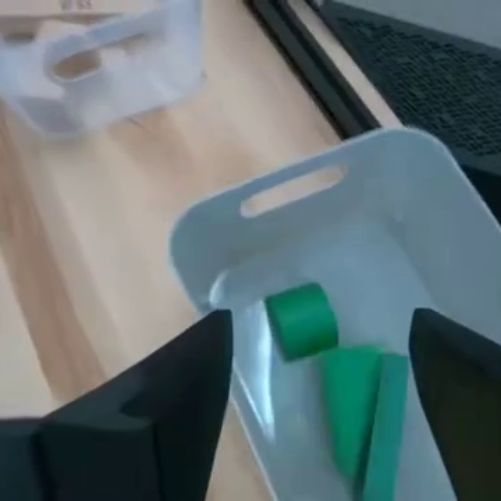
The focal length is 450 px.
Q: How far is the short cylinder at 299,319 in front of your fingers, counting only the direction they point?
A: Approx. 4.2 inches
Q: Is my end effector aligned on the short cylinder at 299,319 inside 1 inch? True or false?
A: False
